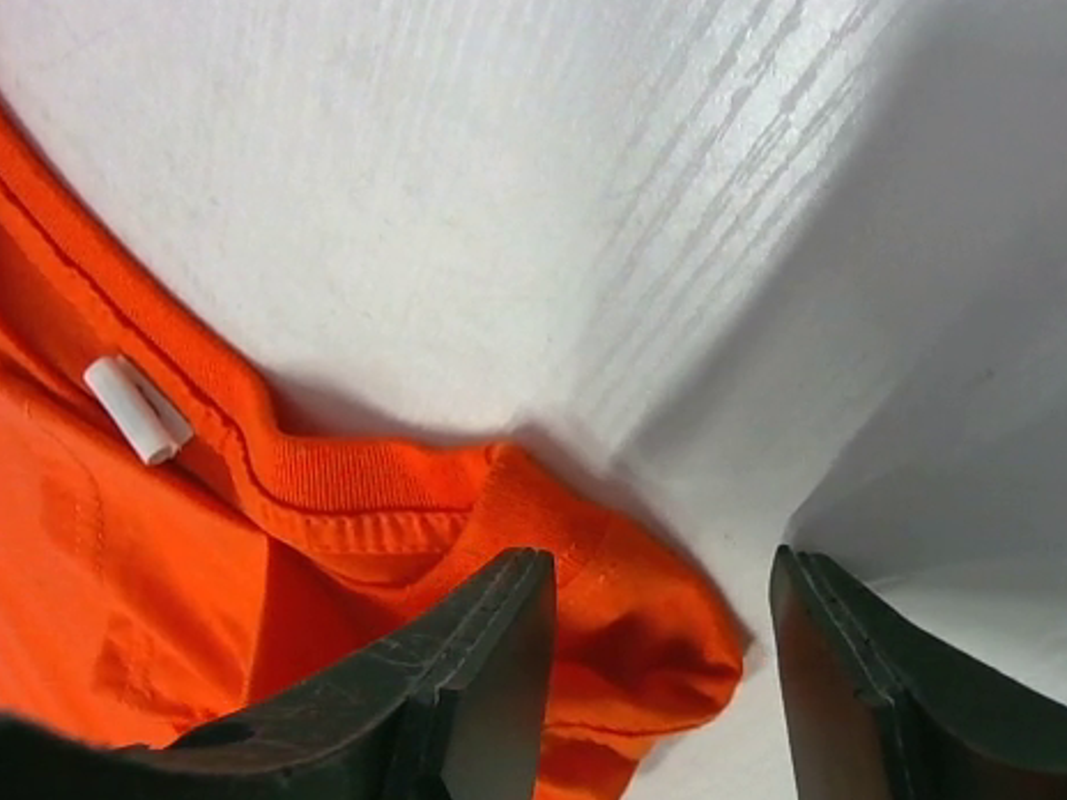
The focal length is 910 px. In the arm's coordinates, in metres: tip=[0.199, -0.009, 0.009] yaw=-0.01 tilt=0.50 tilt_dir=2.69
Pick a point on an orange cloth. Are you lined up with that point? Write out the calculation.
Orange cloth: at (120, 601)
Spot straight below the gripper: (670, 523)
Gap right in the picture ≈ -0.170 m
Gap up in the picture ≈ -0.093 m
Picture right, in the arm's axes = (cos(yaw), sin(yaw)) = (cos(-0.01), sin(-0.01)) = (1.000, -0.010)
Picture up, in the arm's axes = (-sin(yaw), cos(yaw)) = (0.010, 1.000)
Move = gap right · picture right + gap up · picture up = -0.170 · (1.000, -0.010) + (-0.093) · (0.010, 1.000) = (-0.171, -0.091) m
New position = tip + move = (0.199, -0.009) + (-0.171, -0.091) = (0.028, -0.100) m
Length of the move = √((-0.171)² + (-0.091)²) = 0.194 m
Lined up (within 0.02 m)? 0.194 ≥ 0.02, so no
